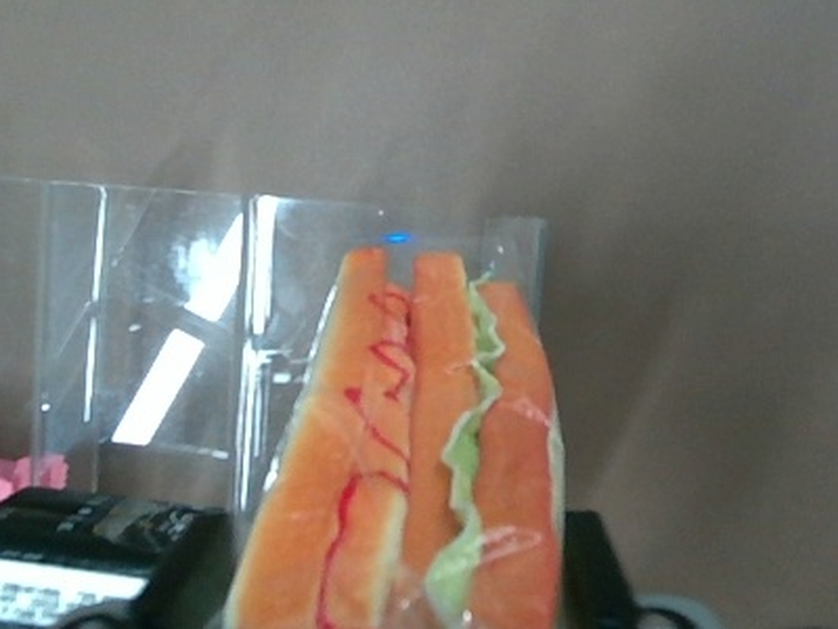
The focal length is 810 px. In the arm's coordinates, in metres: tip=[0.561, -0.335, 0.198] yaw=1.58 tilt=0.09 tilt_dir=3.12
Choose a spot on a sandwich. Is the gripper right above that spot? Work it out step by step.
Sandwich: pixel (394, 600)
Where the gripper would land: (402, 538)
Offset right in the picture ~ 0.001 m
Offset up in the picture ~ 0.003 m
Picture right, in the arm's axes = (cos(yaw), sin(yaw)) = (cos(1.58), sin(1.58)) = (-0.009, 1.000)
Picture up, in the arm's axes = (-sin(yaw), cos(yaw)) = (-1.000, -0.009)
Move = offset right * picture right + offset up * picture up = 0.001 * (-0.009, 1.000) + 0.003 * (-1.000, -0.009) = (-0.003, 0.001) m
New position = tip + move = (0.561, -0.335) + (-0.003, 0.001) = (0.558, -0.334) m
Distance to move = sqrt((-0.003)**2 + 0.001**2) = 0.003 m
Lined up (within 0.02 m)? 0.003 < 0.02, so yes
